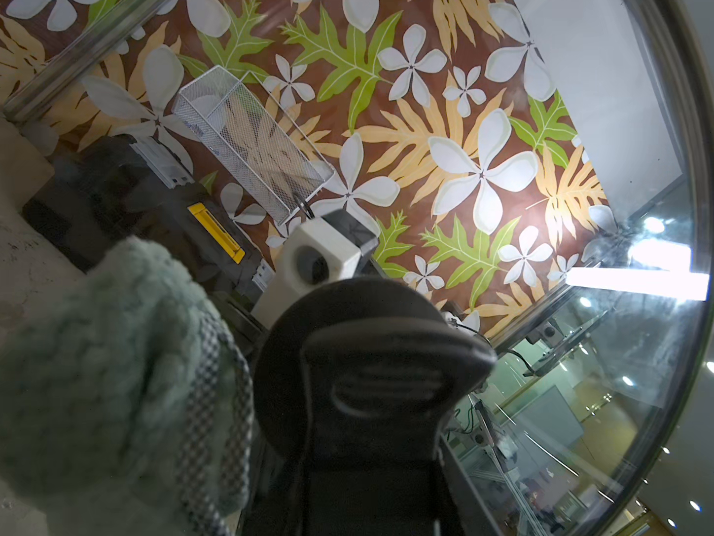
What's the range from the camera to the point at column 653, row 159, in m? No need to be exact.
Around 0.81 metres
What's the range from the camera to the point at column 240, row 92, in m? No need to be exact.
Around 0.70 metres
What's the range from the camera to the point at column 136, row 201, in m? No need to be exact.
Around 0.53 metres
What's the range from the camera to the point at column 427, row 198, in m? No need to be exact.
Around 0.77 metres
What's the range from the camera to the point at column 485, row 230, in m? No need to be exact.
Around 0.80 metres
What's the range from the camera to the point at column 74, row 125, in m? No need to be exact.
Around 0.70 metres
